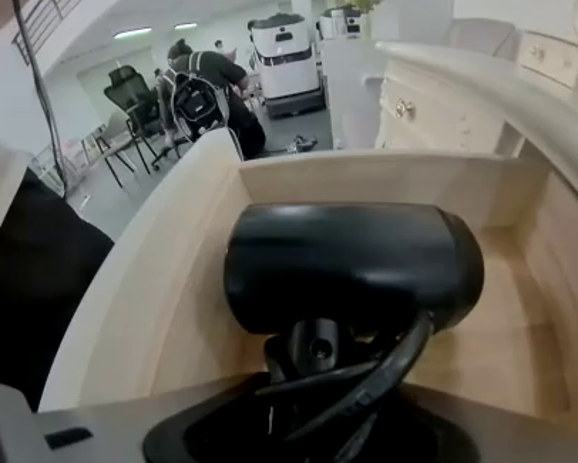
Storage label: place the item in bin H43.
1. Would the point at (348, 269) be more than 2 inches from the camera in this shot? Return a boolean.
true
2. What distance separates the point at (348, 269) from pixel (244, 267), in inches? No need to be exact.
2 inches or so.
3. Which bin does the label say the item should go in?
Bin H43
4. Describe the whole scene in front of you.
You are looking down over an open, light wooden drawer, with a glossy black cylinder and a black cable in front of it. Beyond it, a person wearing a backpack is bending or crouching in a bright room with office chairs, white furniture and a large white machine.
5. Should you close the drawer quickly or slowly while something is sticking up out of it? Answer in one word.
Slowly
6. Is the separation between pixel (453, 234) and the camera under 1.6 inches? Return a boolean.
false
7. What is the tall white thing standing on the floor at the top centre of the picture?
It is a bulky white machine with a dark base, possibly a robot.
